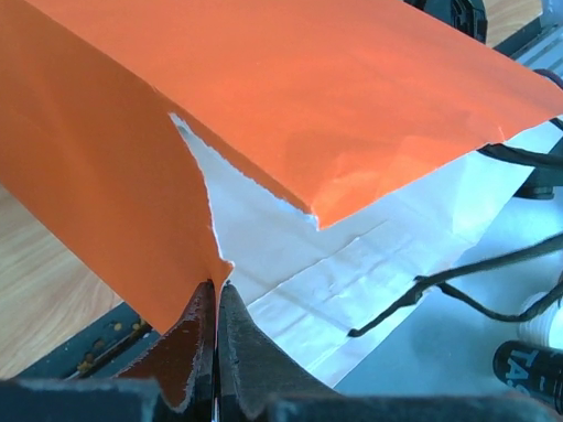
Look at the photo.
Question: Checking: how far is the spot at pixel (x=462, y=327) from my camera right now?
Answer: Around 681 mm.

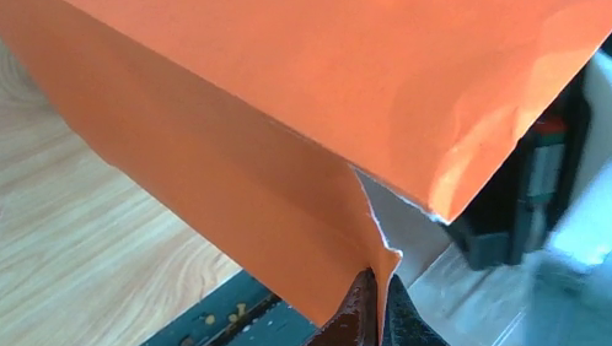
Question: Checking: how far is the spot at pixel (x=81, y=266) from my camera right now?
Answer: Around 328 mm.

